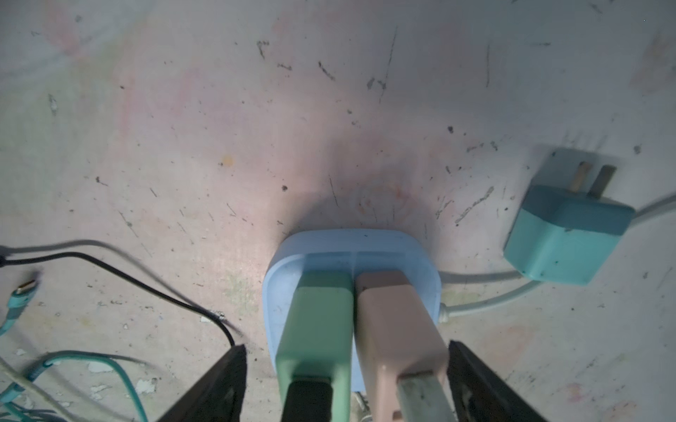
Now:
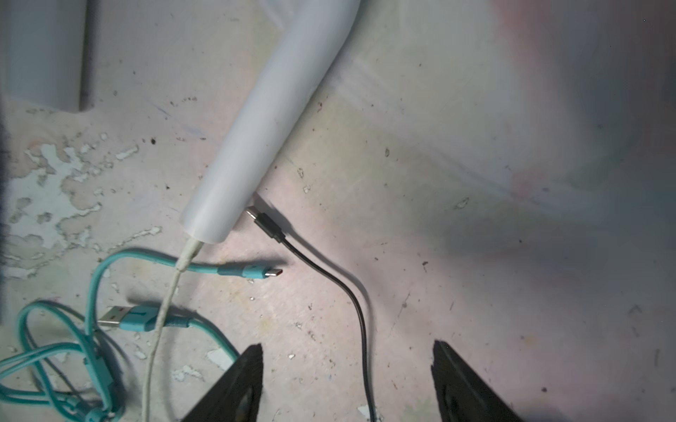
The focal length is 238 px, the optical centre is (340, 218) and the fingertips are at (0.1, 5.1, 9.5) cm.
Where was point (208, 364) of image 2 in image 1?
[98, 376]
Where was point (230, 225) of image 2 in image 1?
out of view
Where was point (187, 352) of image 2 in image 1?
[80, 379]
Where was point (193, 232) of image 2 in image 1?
out of view
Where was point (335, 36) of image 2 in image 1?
out of view
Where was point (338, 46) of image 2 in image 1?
out of view
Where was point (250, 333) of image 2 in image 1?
[87, 336]
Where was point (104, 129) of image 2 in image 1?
out of view
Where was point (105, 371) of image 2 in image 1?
out of view
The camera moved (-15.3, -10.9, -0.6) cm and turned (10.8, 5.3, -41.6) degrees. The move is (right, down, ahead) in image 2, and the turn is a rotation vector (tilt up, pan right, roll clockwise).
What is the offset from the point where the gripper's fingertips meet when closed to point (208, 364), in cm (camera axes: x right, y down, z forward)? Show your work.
Match in image 1: (98, 376)
Lens distortion: small
Without the rotation = (98, 376) rotated by (-10.8, -5.3, 41.6) degrees = (-46, 203)
Parallax in x = -46 − 208 = -254 px
Pixels from centre = -46 − 340 = -386 px
Depth = (focal length × move right − pixels from centre × move ahead) ÷ parallax = (238 × (-15.3) − (-386) × (-0.6)) ÷ (-254) = (-3641.4 − 231.6) ÷ (-254) = -3873 ÷ (-254) = 15.2 cm
Right of the camera ≈ -8.5 cm
Down from the camera ≈ 8.7 cm
From the fingertips = (right, down, depth) − fingertips = (-8.5, 8.7, 15.2) − (0.1, 5.1, 9.5) = (-8.6, 3.6, 5.7) cm
Between the fingers? no
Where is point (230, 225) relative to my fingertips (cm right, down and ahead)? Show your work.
Match in image 1: out of view, so can't triangulate
Estimated depth ≈ 12.9 cm
Right of the camera = (x − centre x) × depth ÷ focal length = (230 − 340) × 12.9 ÷ 238 = -6.0 cm
Down from the camera = (y − centre y) × depth ÷ focal length = (225 − 218) × 12.9 ÷ 238 = 0.4 cm
From the fingertips = (right, down, depth) − fingertips = (-6.0, 0.4, 12.9) − (0.1, 5.1, 9.5) = (-6.1, -4.7, 3.4) cm
Between the fingers? no
